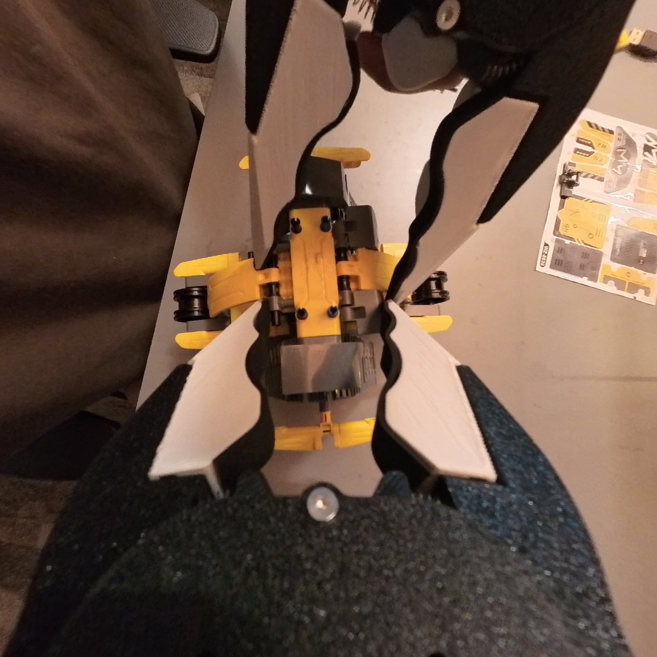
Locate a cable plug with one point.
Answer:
(640,44)

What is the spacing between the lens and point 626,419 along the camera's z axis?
10.67 inches

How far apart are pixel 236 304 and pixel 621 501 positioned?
0.392m

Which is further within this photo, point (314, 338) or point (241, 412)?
point (314, 338)

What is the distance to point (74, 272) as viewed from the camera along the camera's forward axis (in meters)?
0.198

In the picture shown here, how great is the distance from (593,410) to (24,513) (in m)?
1.523

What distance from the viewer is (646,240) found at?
289 millimetres

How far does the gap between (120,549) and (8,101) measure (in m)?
0.221

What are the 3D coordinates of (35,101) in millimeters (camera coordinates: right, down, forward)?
(-161, -125, 152)

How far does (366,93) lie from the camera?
0.293 metres

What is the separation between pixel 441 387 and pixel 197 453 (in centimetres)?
6.8

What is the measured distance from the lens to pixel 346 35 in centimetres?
8.3

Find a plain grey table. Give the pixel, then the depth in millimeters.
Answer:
[480,355], 272 millimeters

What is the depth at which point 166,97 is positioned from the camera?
250 millimetres

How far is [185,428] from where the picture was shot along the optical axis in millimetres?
70

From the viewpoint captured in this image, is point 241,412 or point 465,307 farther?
point 465,307

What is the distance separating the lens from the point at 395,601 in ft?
0.134

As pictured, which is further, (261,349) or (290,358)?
(290,358)

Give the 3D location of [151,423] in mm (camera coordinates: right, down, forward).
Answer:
(-46, 25, 72)
